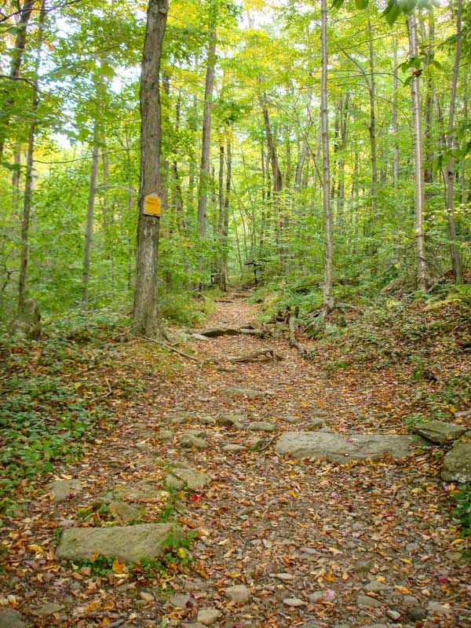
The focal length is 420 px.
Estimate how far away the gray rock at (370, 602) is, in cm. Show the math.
Edges: (356, 600), (380, 603)
Physical span: about 15.4 cm
Span in pixels = sqrt((380 - 356)^2 + (603 - 600)^2) = 24 px
Distance = focal length * physical span / span in pixels = 420 * 15.4 / 24 = 269.5 cm
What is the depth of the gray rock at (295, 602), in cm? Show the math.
Edges: (283, 603), (305, 602)
Physical span: about 14.0 cm
Span in pixels = sqrt((305 - 283)^2 + (603 - 602)^2) = 22 px
Distance = focal length * physical span / span in pixels = 420 * 14.0 / 22 = 267.3 cm
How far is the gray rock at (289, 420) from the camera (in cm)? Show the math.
Edges: (279, 418), (299, 420)
Physical span: about 27.5 cm
Span in pixels = sqrt((299 - 279)^2 + (420 - 418)^2) = 20 px
Distance = focal length * physical span / span in pixels = 420 * 27.5 / 20 = 577.5 cm
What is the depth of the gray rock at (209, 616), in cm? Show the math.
Edges: (197, 616), (221, 616)
Physical span: about 14.4 cm
Span in pixels = 221 - 197 = 24 px
Distance = focal length * physical span / span in pixels = 420 * 14.4 / 24 = 252.0 cm
